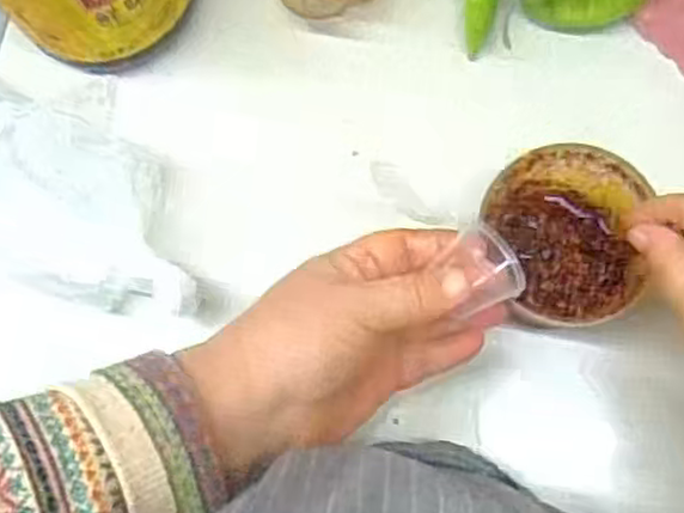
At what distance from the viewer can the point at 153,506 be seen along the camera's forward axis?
29.1 centimetres

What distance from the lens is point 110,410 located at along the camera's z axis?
297mm

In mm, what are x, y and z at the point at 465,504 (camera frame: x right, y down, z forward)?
(42, 84, 280)

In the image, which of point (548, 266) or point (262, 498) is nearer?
point (262, 498)

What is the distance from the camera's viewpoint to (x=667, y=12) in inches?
18.64

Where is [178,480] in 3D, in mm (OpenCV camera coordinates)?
(-58, 80, 297)

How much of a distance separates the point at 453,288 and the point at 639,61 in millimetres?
218

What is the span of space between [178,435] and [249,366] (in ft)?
0.121

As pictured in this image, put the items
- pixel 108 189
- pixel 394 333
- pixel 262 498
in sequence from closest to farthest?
pixel 262 498
pixel 394 333
pixel 108 189

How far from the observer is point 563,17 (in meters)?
0.469

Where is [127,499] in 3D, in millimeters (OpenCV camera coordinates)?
(-74, 83, 287)

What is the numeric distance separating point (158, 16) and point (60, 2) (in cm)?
5.8

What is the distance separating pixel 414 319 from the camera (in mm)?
341

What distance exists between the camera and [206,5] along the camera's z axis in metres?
0.500

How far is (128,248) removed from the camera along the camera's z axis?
1.446 ft

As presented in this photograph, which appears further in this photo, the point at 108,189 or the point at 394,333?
the point at 108,189

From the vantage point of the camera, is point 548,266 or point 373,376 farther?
point 548,266

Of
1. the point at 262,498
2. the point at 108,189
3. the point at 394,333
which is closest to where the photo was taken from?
the point at 262,498

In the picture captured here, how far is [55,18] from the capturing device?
16.98 inches

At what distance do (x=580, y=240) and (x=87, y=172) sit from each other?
26.0cm

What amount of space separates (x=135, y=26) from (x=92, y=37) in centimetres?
2.3

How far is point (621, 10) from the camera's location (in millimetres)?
462

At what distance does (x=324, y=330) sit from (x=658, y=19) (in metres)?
0.293
